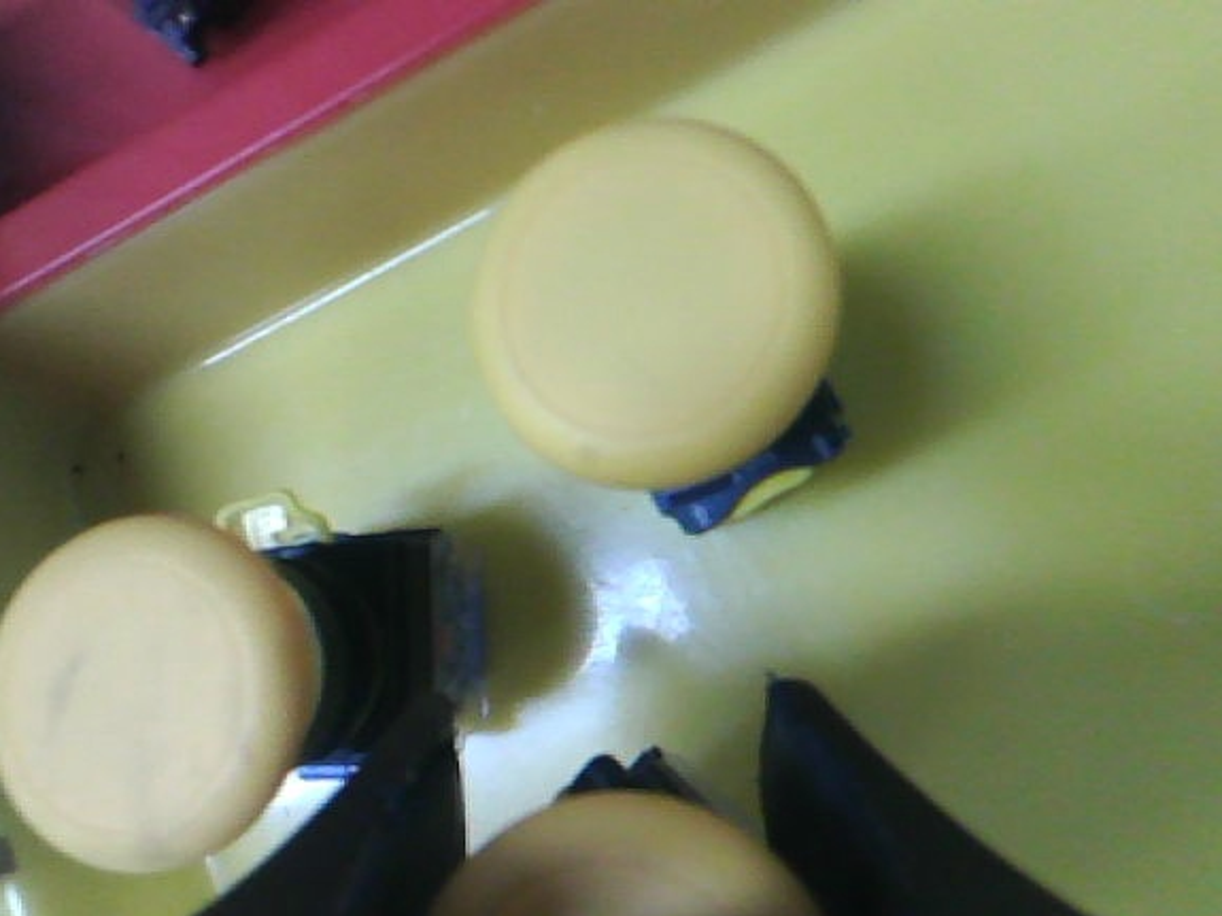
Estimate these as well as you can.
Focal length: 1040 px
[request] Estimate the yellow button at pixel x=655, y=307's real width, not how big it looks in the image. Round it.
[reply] 4 centimetres
